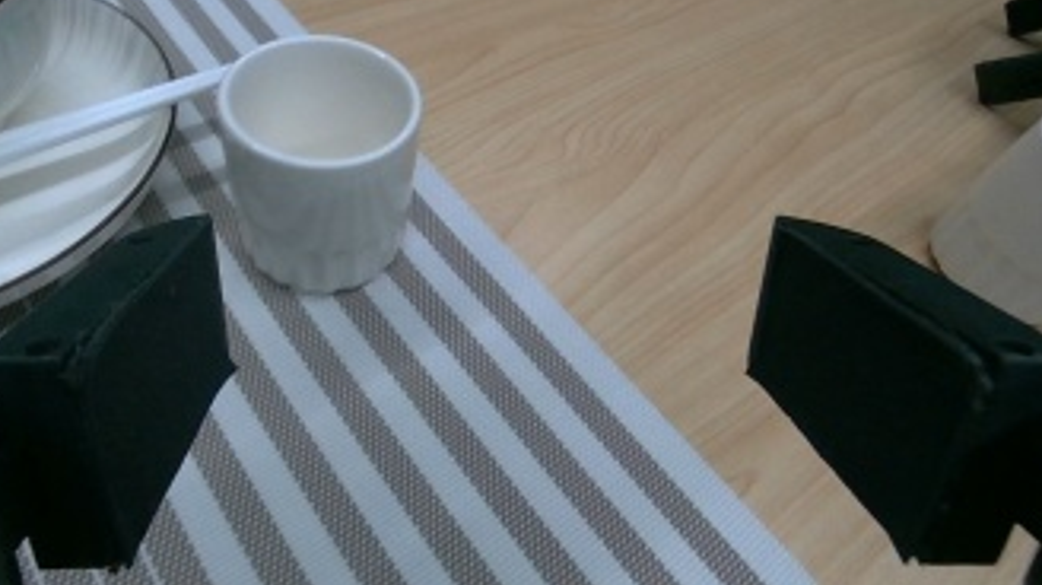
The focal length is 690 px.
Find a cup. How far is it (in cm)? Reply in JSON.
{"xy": [319, 96], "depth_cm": 24.5}
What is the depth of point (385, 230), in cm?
23.6
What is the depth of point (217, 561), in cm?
19.7
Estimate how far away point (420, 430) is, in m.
0.228
